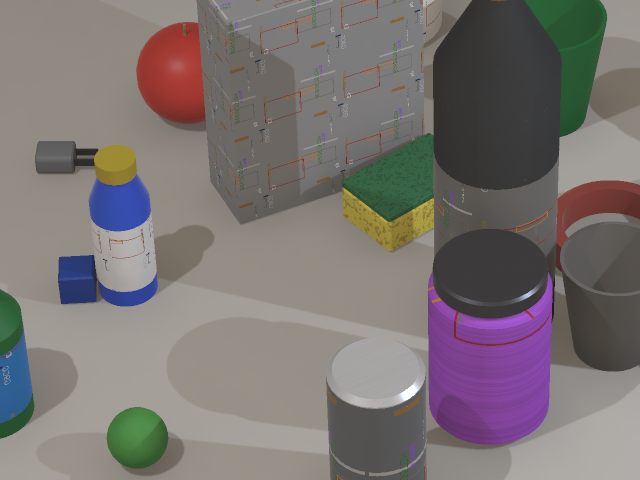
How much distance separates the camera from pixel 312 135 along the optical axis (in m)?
2.115

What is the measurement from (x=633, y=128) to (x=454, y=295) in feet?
1.294

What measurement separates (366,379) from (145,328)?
27.4 cm

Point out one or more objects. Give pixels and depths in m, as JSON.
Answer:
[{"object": "jar", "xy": [489, 336], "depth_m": 1.879}, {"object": "sponge", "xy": [394, 195], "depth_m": 2.104}]

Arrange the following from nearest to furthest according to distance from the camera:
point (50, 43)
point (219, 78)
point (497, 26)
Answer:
1. point (497, 26)
2. point (219, 78)
3. point (50, 43)

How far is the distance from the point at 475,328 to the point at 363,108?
30.1 centimetres

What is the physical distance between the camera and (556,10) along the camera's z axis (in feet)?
7.244

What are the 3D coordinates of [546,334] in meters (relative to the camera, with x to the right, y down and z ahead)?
(0.155, 0.065, 1.910)

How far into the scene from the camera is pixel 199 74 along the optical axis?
7.160 ft

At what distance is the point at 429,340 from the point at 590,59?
13.22 inches

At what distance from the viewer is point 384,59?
2100mm

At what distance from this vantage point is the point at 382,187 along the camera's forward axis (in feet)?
6.927

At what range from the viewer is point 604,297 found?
1945 millimetres

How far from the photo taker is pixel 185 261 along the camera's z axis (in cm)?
211.1

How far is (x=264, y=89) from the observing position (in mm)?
2066

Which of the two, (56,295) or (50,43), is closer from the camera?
(56,295)

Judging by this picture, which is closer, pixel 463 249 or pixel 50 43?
pixel 463 249

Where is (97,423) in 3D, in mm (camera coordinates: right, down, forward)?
(-158, 131, 1985)
